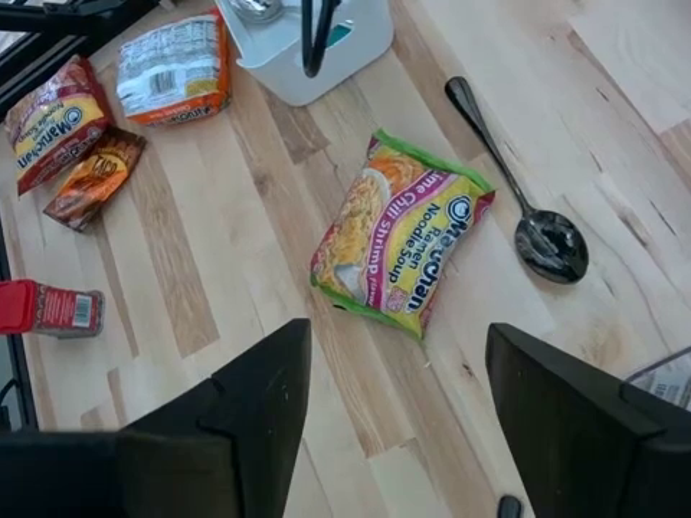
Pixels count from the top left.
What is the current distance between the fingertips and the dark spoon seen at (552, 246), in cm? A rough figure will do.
25
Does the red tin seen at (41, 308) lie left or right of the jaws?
left
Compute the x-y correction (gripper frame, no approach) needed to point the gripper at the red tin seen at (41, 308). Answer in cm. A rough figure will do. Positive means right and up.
-30, -13
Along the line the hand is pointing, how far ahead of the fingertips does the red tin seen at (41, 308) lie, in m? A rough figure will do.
0.28
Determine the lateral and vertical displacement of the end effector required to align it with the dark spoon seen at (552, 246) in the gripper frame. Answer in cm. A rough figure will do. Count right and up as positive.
12, -5
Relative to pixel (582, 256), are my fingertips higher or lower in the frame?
lower
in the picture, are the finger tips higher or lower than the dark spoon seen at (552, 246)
lower
